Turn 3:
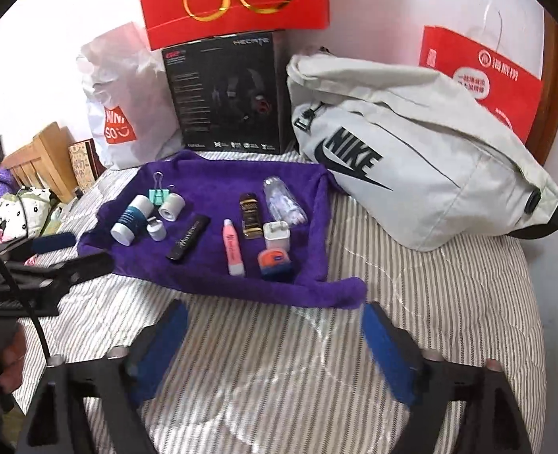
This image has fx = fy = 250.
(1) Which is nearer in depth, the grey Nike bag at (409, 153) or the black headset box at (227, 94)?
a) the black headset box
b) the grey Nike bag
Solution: b
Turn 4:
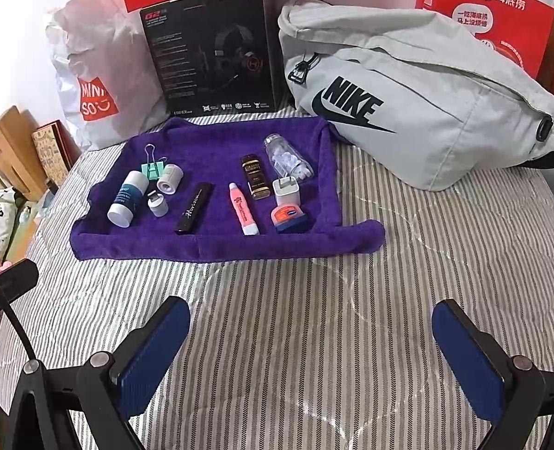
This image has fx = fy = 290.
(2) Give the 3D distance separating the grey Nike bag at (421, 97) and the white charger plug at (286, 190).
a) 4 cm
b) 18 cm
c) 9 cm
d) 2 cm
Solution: b
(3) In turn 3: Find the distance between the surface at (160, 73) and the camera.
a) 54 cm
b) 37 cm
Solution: b
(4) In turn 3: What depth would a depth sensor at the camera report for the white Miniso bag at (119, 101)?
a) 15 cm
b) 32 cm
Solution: b
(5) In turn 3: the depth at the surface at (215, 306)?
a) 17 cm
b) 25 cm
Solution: b
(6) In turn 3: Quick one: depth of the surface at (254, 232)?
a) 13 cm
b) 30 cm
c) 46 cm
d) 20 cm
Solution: b
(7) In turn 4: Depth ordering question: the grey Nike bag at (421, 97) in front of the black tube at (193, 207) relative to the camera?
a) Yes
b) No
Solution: a
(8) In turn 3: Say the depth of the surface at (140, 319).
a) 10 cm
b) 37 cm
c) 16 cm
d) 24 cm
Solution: d
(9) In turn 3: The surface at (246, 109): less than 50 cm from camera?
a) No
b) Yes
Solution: b
